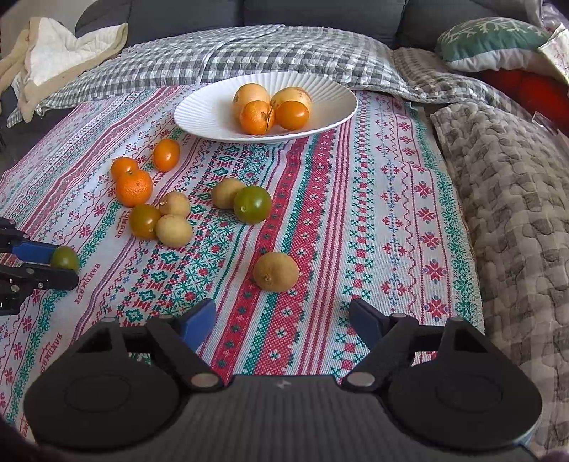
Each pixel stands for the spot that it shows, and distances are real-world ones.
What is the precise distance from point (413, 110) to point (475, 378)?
395 mm

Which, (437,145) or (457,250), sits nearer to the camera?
(457,250)

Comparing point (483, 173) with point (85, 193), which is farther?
point (85, 193)

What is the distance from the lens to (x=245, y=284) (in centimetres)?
17.2

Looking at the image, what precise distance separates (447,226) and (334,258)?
106mm

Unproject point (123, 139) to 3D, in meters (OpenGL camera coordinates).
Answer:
(-0.224, 0.144, -0.305)

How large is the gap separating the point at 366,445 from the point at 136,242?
0.716 ft

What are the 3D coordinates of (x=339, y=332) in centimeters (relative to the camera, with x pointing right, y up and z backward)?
(3.4, -5.5, -15.0)

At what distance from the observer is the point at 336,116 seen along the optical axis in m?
0.257

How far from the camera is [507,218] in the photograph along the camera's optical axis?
0.163m

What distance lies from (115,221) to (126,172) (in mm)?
47

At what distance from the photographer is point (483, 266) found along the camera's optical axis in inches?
6.94

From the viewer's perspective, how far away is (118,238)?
7.96 inches

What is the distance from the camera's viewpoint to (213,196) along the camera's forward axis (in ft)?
0.689

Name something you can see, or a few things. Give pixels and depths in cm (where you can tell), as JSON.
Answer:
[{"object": "cream blanket", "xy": [53, 53]}, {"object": "white ribbed plate", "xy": [199, 110], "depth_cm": 28.7}, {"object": "green fruit", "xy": [64, 258], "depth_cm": 15.8}]

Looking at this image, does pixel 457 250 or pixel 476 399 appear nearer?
pixel 476 399

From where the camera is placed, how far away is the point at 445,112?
0.273 meters

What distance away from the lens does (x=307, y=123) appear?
0.915 feet
